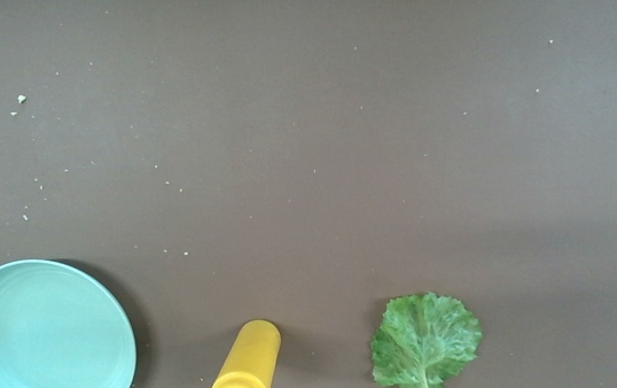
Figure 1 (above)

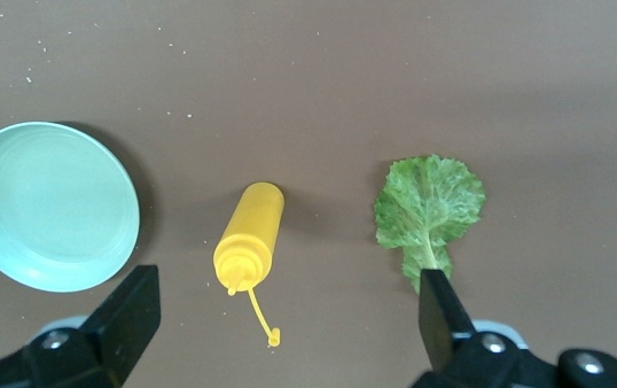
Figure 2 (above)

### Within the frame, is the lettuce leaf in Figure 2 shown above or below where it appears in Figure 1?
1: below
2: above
2

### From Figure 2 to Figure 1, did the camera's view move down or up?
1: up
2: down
1

